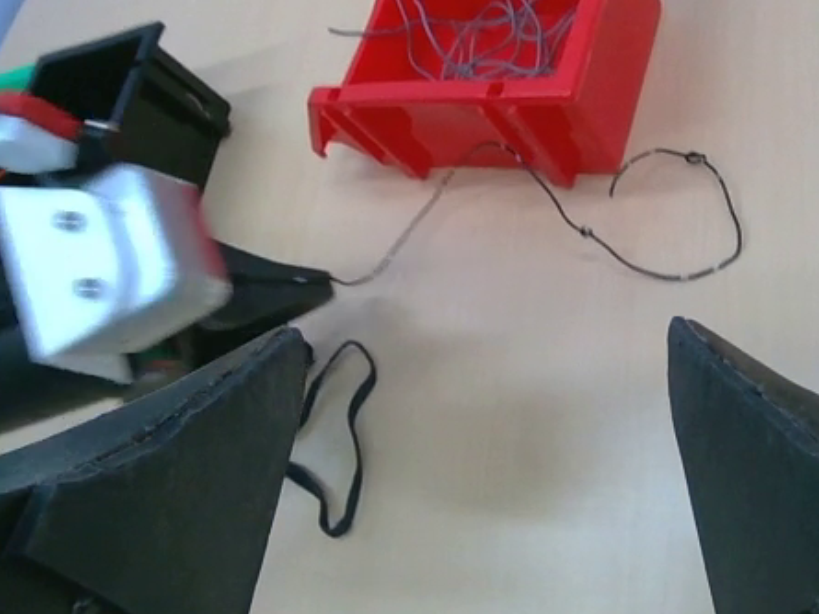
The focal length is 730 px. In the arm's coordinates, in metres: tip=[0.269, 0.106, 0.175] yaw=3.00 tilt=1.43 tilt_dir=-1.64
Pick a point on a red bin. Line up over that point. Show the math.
Red bin: at (565, 118)
Where the gripper would land: (686, 491)
Gap right in the image ≈ -0.016 m
Gap up in the image ≈ 0.140 m
Image right, in the arm's axes = (cos(yaw), sin(yaw)) = (cos(3.00), sin(3.00)) = (-0.990, 0.141)
Image up, in the arm's axes = (-sin(yaw), cos(yaw)) = (-0.141, -0.990)
Move = gap right × image right + gap up × image up = -0.016 × (-0.990, 0.141) + 0.140 × (-0.141, -0.990) = (-0.004, -0.141) m
Goal = tip + move = (0.269, 0.106) + (-0.004, -0.141) = (0.265, -0.035) m
Distance to move = √((-0.004)² + (-0.141)²) = 0.141 m
Lined up already (within 0.02 m)? 0.141 ≥ 0.02, so no
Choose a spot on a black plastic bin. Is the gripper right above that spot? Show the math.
Black plastic bin: at (151, 114)
Where the gripper would land: (686, 491)
Gap right in the image ≈ -0.278 m
Gap up in the image ≈ 0.235 m
Image right, in the arm's axes = (cos(yaw), sin(yaw)) = (cos(3.00), sin(3.00)) = (-0.990, 0.141)
Image up, in the arm's axes = (-sin(yaw), cos(yaw)) = (-0.141, -0.990)
Move = gap right × image right + gap up × image up = -0.278 × (-0.990, 0.141) + 0.235 × (-0.141, -0.990) = (0.242, -0.272) m
Goal = tip + move = (0.269, 0.106) + (0.242, -0.272) = (0.511, -0.166) m
Distance to move = √(0.242² + (-0.272)²) = 0.364 m
Lined up (within 0.02 m)? 0.364 ≥ 0.02, so no
